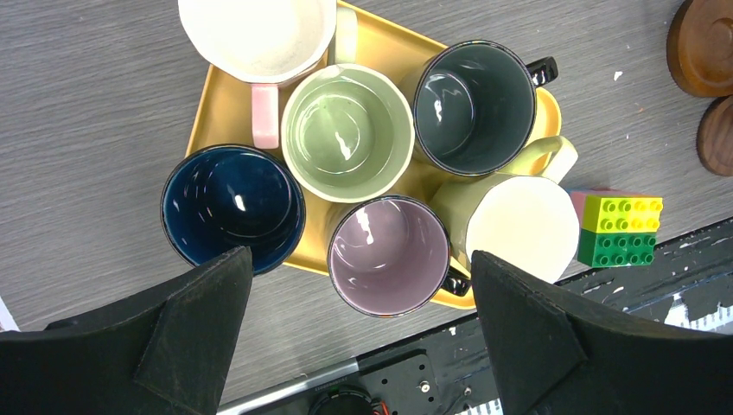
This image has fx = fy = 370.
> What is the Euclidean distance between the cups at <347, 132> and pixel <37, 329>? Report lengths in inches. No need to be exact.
They're about 12 in apart.
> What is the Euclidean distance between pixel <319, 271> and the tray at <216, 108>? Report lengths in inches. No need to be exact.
They're about 6 in apart.
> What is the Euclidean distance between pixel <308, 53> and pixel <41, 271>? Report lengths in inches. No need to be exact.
They're about 11 in apart.
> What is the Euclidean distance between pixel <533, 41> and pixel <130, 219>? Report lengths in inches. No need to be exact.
They're about 15 in apart.
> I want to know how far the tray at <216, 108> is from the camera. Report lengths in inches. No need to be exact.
Roughly 12 in from the viewpoint.
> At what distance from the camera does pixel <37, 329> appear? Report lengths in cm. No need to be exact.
Somewhere near 31 cm.
